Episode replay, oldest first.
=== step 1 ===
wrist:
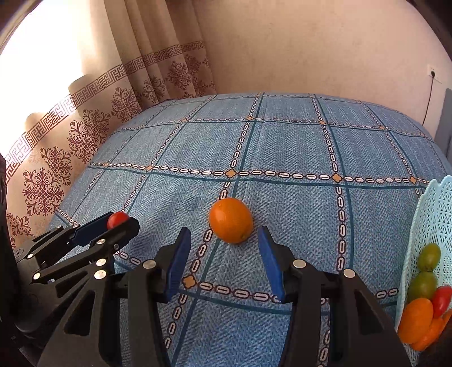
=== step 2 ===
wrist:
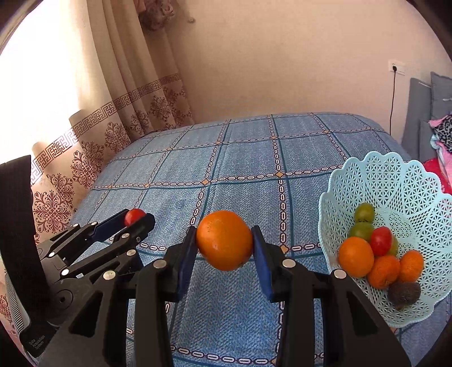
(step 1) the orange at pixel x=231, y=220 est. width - 43 millimetres.
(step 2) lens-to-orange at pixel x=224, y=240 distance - 101 millimetres.
